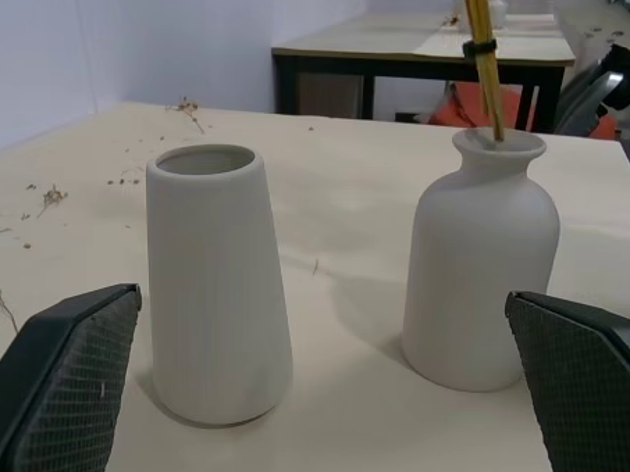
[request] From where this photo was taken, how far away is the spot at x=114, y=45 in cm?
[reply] roughly 84.0 centimetres
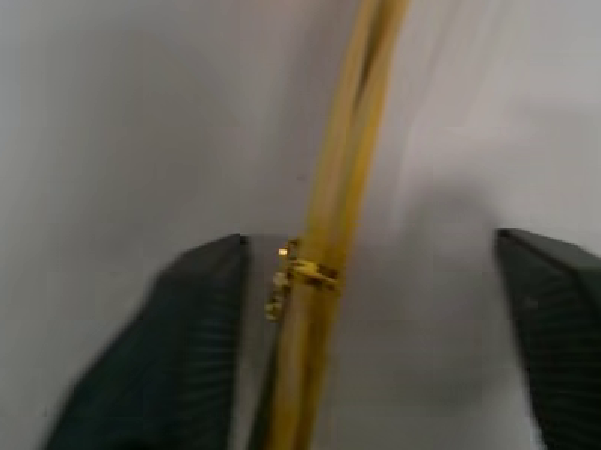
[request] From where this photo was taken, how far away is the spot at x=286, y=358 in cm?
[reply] roughly 9.2 centimetres
